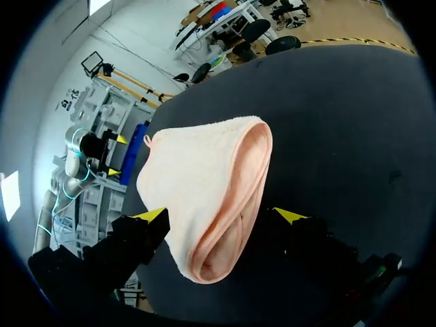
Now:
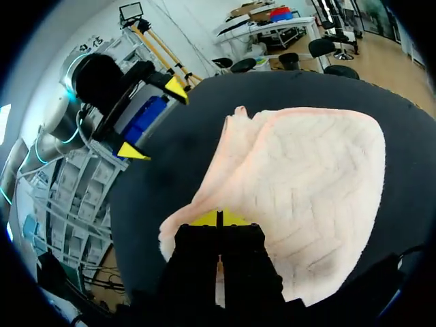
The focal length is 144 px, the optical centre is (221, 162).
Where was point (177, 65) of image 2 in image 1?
[148, 92]
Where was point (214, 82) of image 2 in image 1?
[160, 110]
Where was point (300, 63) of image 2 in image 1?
[254, 47]
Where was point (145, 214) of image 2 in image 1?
[135, 205]
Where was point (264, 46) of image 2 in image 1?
[221, 43]
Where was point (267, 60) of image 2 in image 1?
[224, 56]
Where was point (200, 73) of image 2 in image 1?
[172, 90]
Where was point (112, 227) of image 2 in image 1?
hidden
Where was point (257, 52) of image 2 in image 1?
[216, 51]
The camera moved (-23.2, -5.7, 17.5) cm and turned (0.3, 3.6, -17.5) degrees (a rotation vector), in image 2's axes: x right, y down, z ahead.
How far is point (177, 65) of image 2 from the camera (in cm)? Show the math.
Same point in image 1: (148, 92)
Lens distortion: too large to triangulate
Estimated depth ≈ 145.1 cm
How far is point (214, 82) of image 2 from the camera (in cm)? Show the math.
Same point in image 1: (160, 110)
Lens distortion: too large to triangulate
Estimated depth ≈ 45.4 cm
